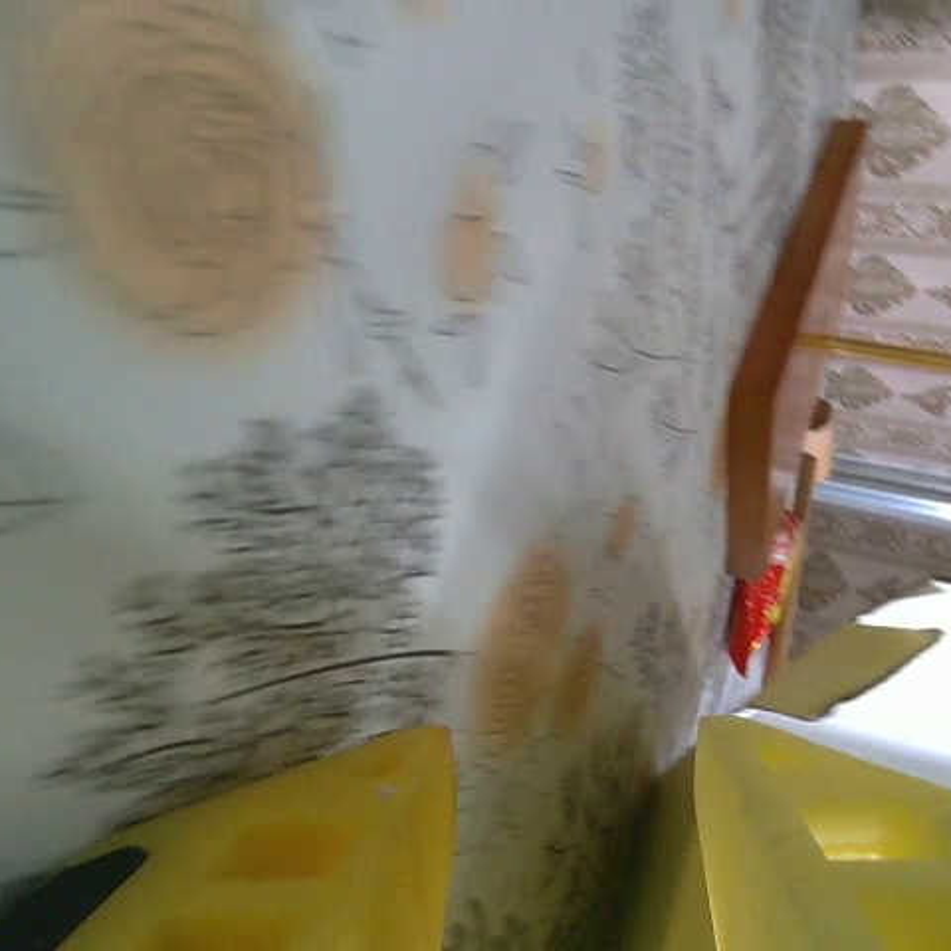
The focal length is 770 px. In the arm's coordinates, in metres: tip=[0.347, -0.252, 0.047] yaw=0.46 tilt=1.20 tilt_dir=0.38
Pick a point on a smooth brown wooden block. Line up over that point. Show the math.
Smooth brown wooden block: pixel (777, 385)
Spot straight below the gripper: (379, 698)
Error right in the picture ≈ 0.209 m
Error up in the picture ≈ -0.035 m (measured in the arm's xy plane; from this camera angle, the point appears above the landing spot)
Picture right, in the arm's axes = (cos(yaw), sin(yaw)) = (cos(0.46), sin(0.46)) = (0.896, 0.444)
Picture up, in the arm's axes = (-sin(yaw), cos(yaw)) = (-0.444, 0.896)
Move = error right * picture right + error up * picture up = 0.209 * (0.896, 0.444) + (-0.035) * (-0.444, 0.896) = (0.203, 0.061) m
Goal = tip + move = (0.347, -0.252) + (0.203, 0.061) = (0.550, -0.191) m
Length of the move = sqrt(0.203^2 + 0.061^2) = 0.212 m
Already lined up (within 0.02 m)? 0.212 >= 0.02, so no
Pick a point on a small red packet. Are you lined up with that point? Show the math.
Small red packet: pixel (759, 599)
Spot straight below the gripper: (379, 698)
Error right in the picture ≈ 0.264 m
Error up in the picture ≈ -0.175 m (measured in the arm's xy plane; from this camera angle, the point appears above the landing spot)
Picture right, in the arm's axes = (cos(yaw), sin(yaw)) = (cos(0.46), sin(0.46)) = (0.896, 0.444)
Picture up, in the arm's axes = (-sin(yaw), cos(yaw)) = (-0.444, 0.896)
Move = error right * picture right + error up * picture up = 0.264 * (0.896, 0.444) + (-0.175) * (-0.444, 0.896) = (0.314, -0.040) m
Goal = tip + move = (0.347, -0.252) + (0.314, -0.040) = (0.661, -0.292) m
Length of the move = sqrt(0.314^2 + (-0.040)^2) = 0.317 m
Lined up (within 0.02 m)? 0.317 >= 0.02, so no
